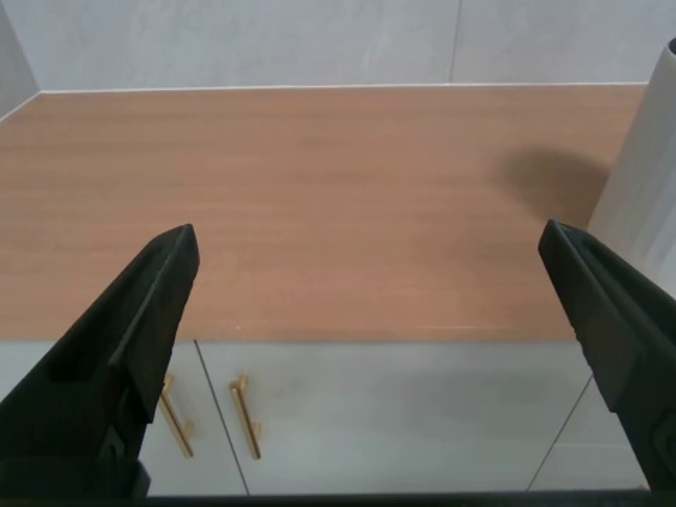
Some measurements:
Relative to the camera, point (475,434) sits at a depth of 21.8 inches.
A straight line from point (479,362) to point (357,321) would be 5.2 inches long.
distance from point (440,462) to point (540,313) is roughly 12.2 inches
